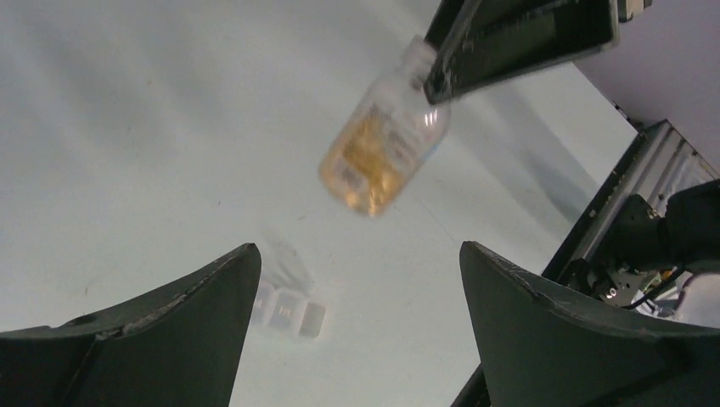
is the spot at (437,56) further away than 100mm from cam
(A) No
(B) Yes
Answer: (B)
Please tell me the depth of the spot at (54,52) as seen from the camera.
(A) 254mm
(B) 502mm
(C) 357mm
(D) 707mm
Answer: (C)
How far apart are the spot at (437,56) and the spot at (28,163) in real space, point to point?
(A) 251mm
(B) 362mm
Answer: (B)
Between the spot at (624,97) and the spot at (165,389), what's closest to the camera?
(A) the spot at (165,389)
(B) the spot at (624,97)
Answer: (A)
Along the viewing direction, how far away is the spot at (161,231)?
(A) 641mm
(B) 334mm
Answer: (B)
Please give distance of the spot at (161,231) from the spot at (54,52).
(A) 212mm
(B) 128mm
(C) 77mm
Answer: (A)
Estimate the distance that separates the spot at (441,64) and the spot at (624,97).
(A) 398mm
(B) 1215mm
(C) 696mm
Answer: (C)
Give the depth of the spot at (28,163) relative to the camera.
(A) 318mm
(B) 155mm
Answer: (A)
